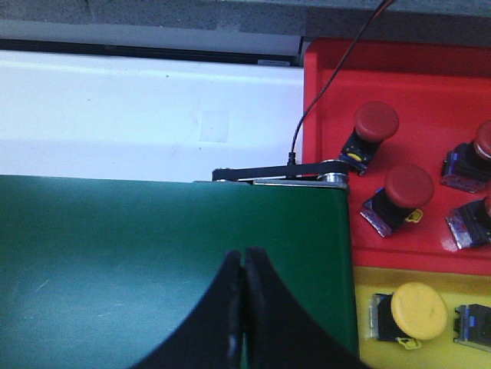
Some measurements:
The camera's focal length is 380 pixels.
How much jaw opening does the red button at 376,119 require? Answer in a sentence. From the image, the width of the red button at 376,119 is estimated at 36 millimeters.
Find which of the yellow tray at 439,353 and the yellow button at 420,313 lies farther from the camera. Answer in a sentence. Of the yellow tray at 439,353 and the yellow button at 420,313, the one farther from the camera is the yellow tray.
What's the range from the camera to the red tray at 437,84? Answer in a sentence. The image puts the red tray at 437,84 at a depth of 433 millimeters.
